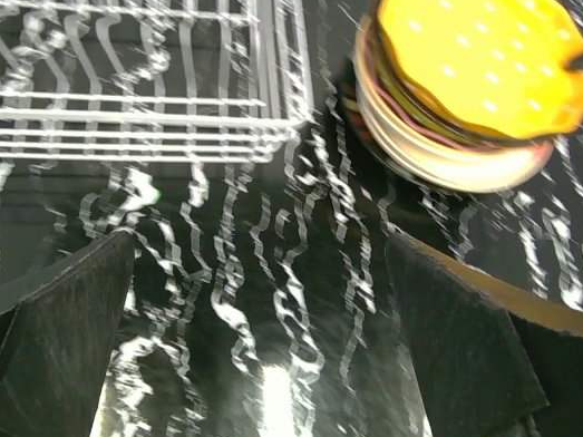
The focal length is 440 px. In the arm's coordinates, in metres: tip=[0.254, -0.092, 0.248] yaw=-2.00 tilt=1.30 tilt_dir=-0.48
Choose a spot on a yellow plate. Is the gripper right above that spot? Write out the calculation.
Yellow plate: at (475, 34)
Where the gripper would land: (214, 330)
Offset right in the image ≈ 0.208 m
Offset up in the image ≈ 0.243 m
Image right, in the arm's axes = (cos(yaw), sin(yaw)) = (cos(-2.00), sin(-2.00)) = (-0.416, -0.909)
Image up, in the arm's axes = (-sin(yaw), cos(yaw)) = (0.909, -0.416)
Move = offset right · image right + offset up · image up = 0.208 · (-0.416, -0.909) + 0.243 · (0.909, -0.416) = (0.134, -0.290) m
New position = tip + move = (0.254, -0.092) + (0.134, -0.290) = (0.388, -0.382) m
Distance to move = √(0.134² + (-0.290)²) = 0.319 m
Lined up (within 0.02 m)? 0.319 ≥ 0.02, so no
